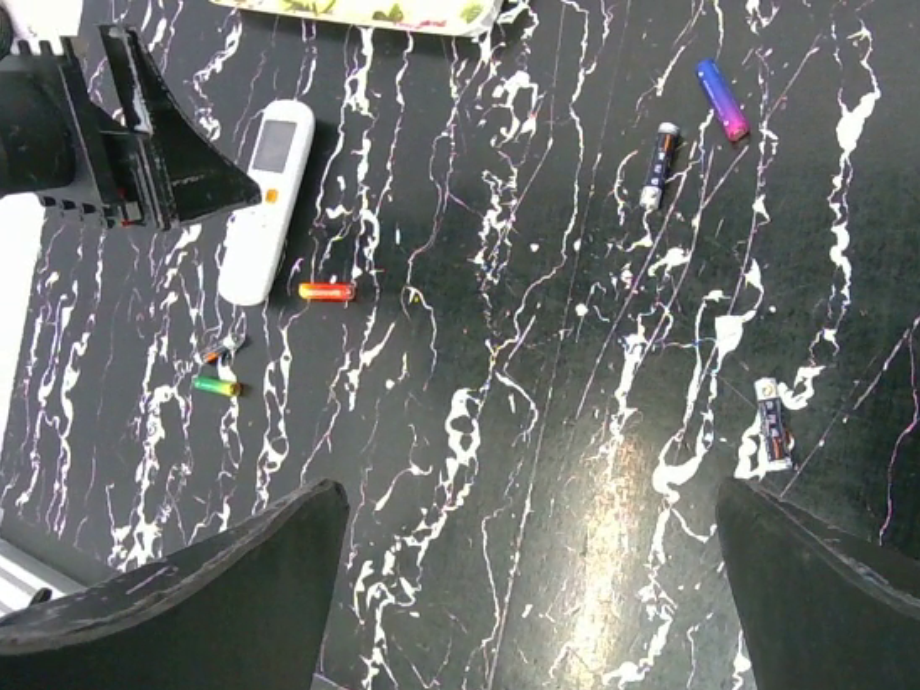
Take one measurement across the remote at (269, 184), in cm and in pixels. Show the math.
Physical size ~ 14.6 cm
Opposite edges: (238, 305), (292, 100)
Apparent size = sqrt((292 - 238)**2 + (305 - 100)**2) = 212 px
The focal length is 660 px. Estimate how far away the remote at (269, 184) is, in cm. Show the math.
Distance = focal length * physical size / apparent size = 660 * 14.6 / 212 = 45.5 cm
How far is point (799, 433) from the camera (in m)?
0.299
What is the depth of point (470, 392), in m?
0.386
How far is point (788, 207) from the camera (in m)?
0.309
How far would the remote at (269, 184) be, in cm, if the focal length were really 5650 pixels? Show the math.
Distance = focal length * physical size / apparent size = 5650 * 14.6 / 212 = 389.1 cm
